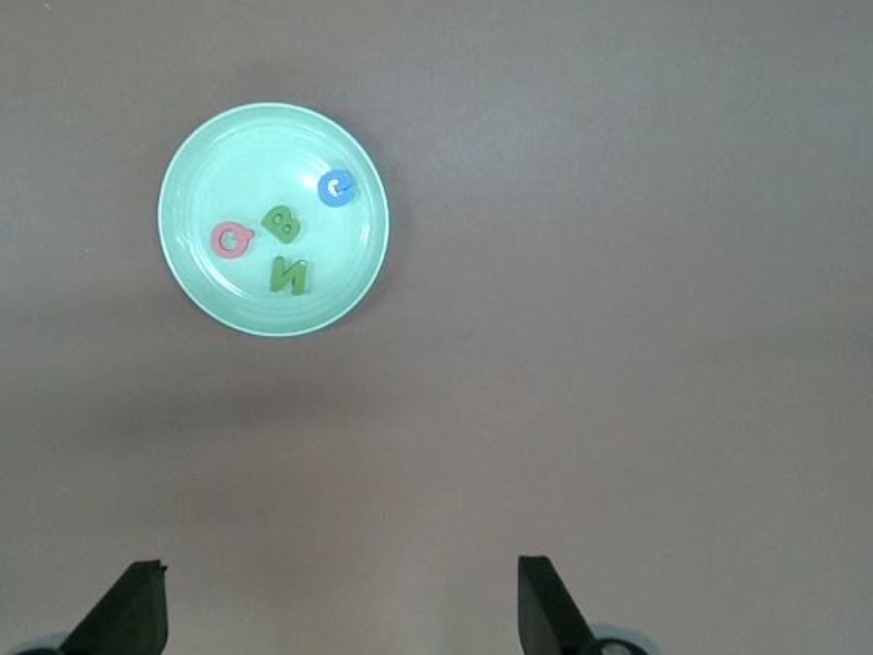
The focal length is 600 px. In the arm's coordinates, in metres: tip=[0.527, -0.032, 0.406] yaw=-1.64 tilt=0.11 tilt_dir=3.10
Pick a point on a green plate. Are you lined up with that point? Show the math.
Green plate: at (273, 208)
Where the gripper would land: (363, 315)
Gap right in the picture: about -0.079 m
Gap up in the picture: about 0.099 m
Picture right, in the arm's axes = (cos(yaw), sin(yaw)) = (cos(-1.64), sin(-1.64)) = (-0.069, -0.998)
Picture up, in the arm's axes = (-sin(yaw), cos(yaw)) = (0.998, -0.069)
Move = gap right * picture right + gap up * picture up = -0.079 * (-0.069, -0.998) + 0.099 * (0.998, -0.069) = (0.104, 0.072) m
Target = tip + move = (0.527, -0.032) + (0.104, 0.072) = (0.631, 0.040) m
Distance to move = sqrt(0.104^2 + 0.072^2) = 0.126 m
Lined up (within 0.02 m)? 0.126 >= 0.02, so no
